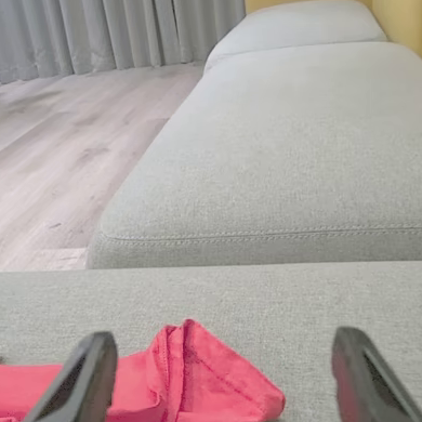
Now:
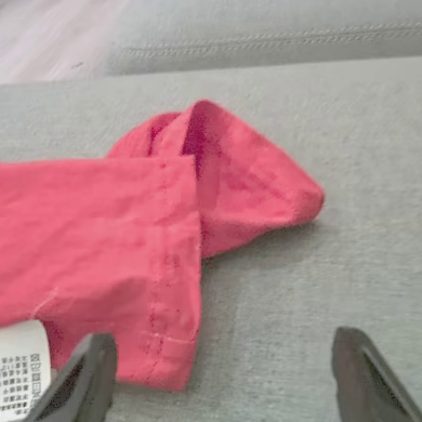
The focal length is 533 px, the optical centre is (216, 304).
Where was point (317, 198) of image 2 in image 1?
[280, 401]
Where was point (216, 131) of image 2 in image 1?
[198, 345]
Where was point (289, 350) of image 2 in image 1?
out of view
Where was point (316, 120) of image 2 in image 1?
[277, 327]
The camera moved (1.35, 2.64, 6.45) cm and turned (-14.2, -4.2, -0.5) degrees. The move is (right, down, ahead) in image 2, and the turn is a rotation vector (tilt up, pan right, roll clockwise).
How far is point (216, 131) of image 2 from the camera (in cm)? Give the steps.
Same point in image 1: (198, 345)
Lens distortion: small
With the camera's turn undone = (198, 345) rotated by (14.2, 4.2, 0.5) degrees = (238, 212)
Disparity in y = 212 - 131 = 81 px
Pixels from centre = 212 - 304 = -92 px
Depth = (focal length × move down - pixels from centre × move ahead) / disparity = (533 × 2.64 - (-92) × 6.45) / 81 = (1407.12 - (-593.4)) / 81 = 2000.52 / 81 = 24.7 cm
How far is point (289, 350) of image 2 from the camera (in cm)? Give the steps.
Same point in image 1: out of view, so can't triangulate
Depth by eye ≈ 18.4 cm
